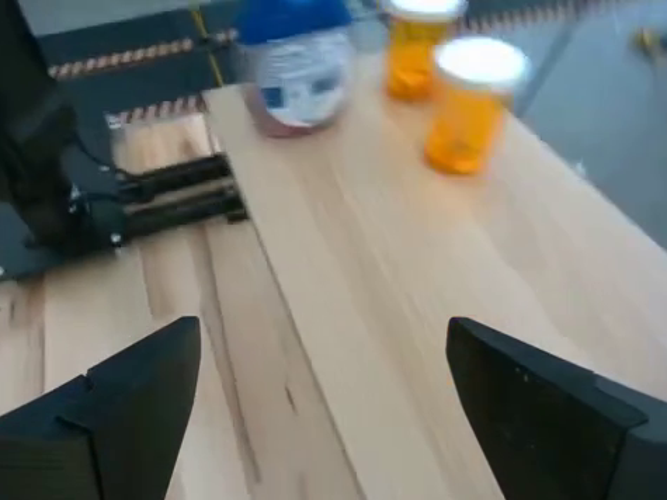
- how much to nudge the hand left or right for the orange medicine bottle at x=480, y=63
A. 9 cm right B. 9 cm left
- A.
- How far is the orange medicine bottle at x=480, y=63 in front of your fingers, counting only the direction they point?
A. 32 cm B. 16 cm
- B.
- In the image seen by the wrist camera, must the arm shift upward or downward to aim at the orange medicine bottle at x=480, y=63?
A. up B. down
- A.
